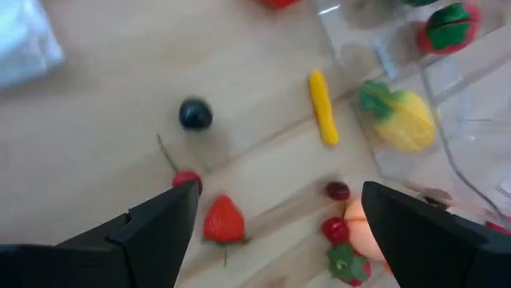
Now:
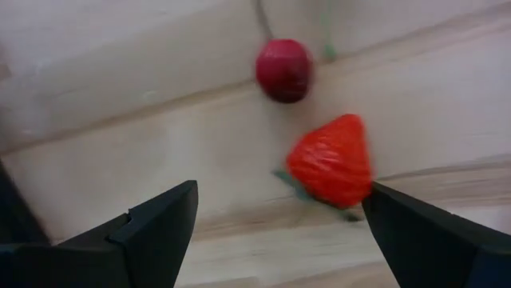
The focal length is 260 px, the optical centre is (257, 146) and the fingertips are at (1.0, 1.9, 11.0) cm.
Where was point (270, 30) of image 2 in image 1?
[175, 164]
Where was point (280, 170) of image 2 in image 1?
[203, 237]
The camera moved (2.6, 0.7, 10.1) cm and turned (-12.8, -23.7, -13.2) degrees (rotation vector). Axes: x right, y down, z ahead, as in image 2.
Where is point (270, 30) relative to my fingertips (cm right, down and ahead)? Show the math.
In image 1: (175, 164)
Lens distortion: small
With the camera's turn undone = (175, 164) rotated by (12.8, 23.7, 13.2) degrees = (289, 99)
Disparity in y = 99 - 30 = 69 px
Pixels from centre = 99 - 146 = -47 px
Depth = (focal length * move down - pixels from centre * move ahead) / disparity = (260 * 0.7 - (-47) * 10.1) / 69 = (182 - (-474.7)) / 69 = 656.7 / 69 = 9.5 cm
Right of the camera = (x - centre x) * depth / focal length = (270 - 257) * 9.5 / 260 = 0.5 cm
Down from the camera = (y - centre y) * depth / focal length = (30 - 146) * 9.5 / 260 = -4.2 cm
From the fingertips = (right, down, depth) - fingertips = (0.5, -4.2, 9.5) - (1.0, 1.9, 11.0) = (-0.5, -6.1, -1.5) cm
Between the fingers? no
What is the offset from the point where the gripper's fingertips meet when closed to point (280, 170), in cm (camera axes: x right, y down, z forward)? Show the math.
In image 1: (203, 237)
Lens distortion: small
With the camera's turn undone = (203, 237) rotated by (12.8, 23.7, 13.2) degrees = (300, 173)
Disparity in x = 300 - 280 = 20 px
Pixels from centre = 300 - 257 = 43 px
Depth = (focal length * move right - pixels from centre * move ahead) / disparity = (260 * 2.6 - 43 * 10.1) / 20 = (676 - 434.3) / 20 = 241.7 / 20 = 12.1 cm
Right of the camera = (x - centre x) * depth / focal length = (280 - 257) * 12.1 / 260 = 1.1 cm
Down from the camera = (y - centre y) * depth / focal length = (170 - 146) * 12.1 / 260 = 1.1 cm
From the fingertips = (right, down, depth) - fingertips = (1.1, 1.1, 12.1) - (1.0, 1.9, 11.0) = (0.1, -0.8, 1.1) cm
Between the fingers? maybe
